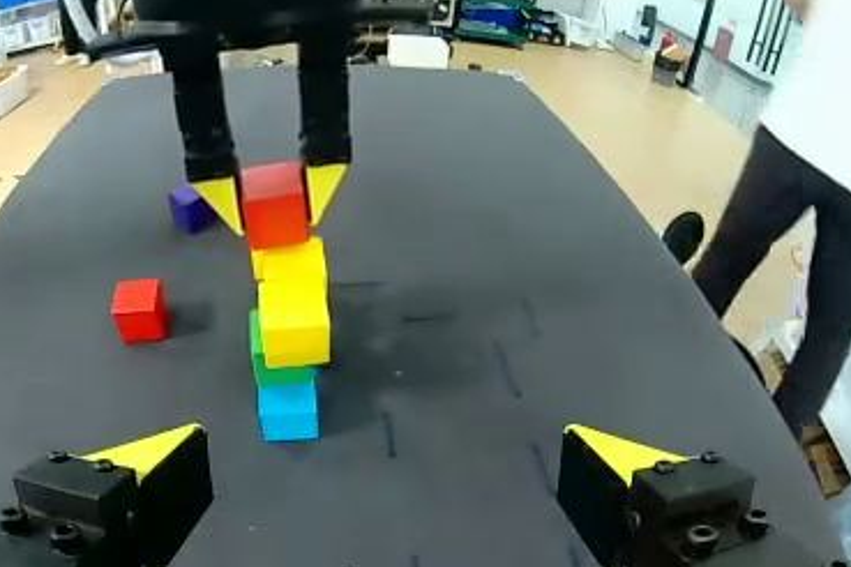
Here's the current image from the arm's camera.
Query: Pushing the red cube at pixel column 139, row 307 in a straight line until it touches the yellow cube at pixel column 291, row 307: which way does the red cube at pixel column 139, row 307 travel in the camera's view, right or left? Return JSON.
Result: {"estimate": "right"}
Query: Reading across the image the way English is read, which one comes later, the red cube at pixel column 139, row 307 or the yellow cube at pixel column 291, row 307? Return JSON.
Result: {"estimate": "the yellow cube"}
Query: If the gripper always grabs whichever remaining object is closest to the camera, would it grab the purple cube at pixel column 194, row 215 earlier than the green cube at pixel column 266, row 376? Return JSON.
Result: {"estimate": "no"}
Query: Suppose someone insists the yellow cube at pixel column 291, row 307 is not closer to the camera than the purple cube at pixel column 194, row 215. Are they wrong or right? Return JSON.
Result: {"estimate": "wrong"}
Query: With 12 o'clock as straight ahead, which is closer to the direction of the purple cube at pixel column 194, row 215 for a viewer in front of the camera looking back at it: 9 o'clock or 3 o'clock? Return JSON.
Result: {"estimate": "3 o'clock"}
